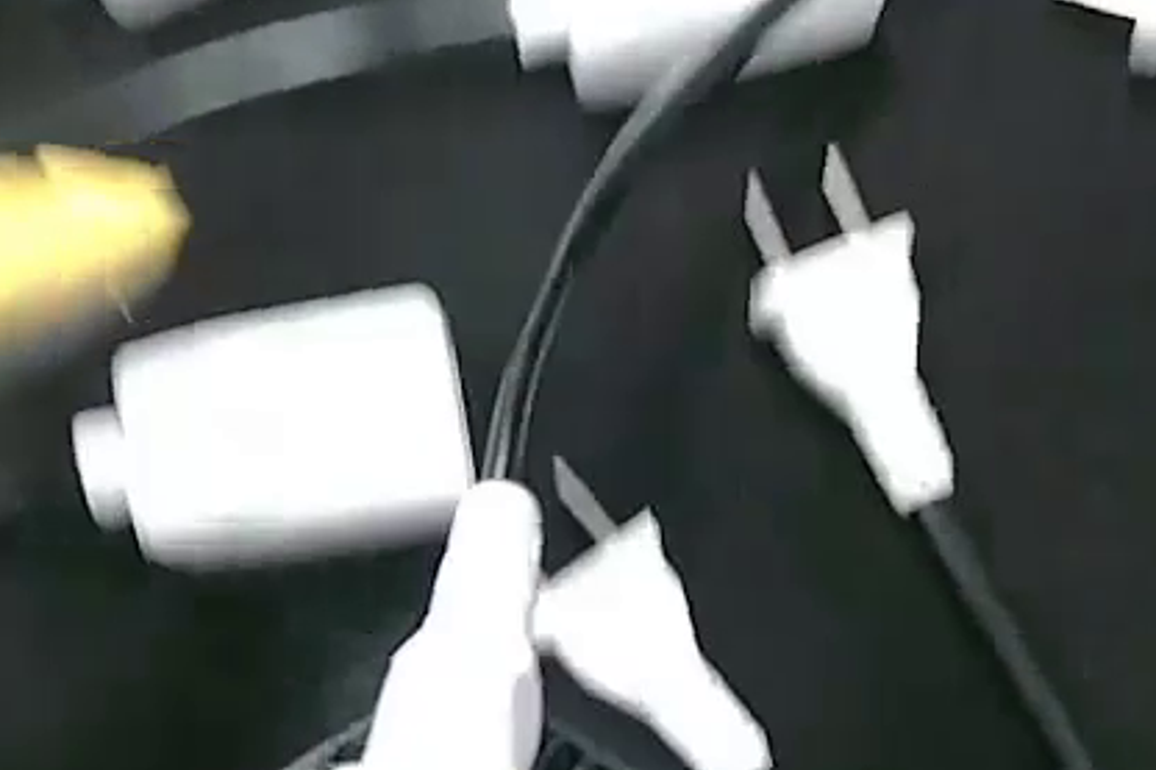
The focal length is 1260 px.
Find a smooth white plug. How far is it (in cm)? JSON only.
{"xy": [837, 304], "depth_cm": 18.7}
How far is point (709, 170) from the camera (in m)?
0.195
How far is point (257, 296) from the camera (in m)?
0.199
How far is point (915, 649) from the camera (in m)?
0.183
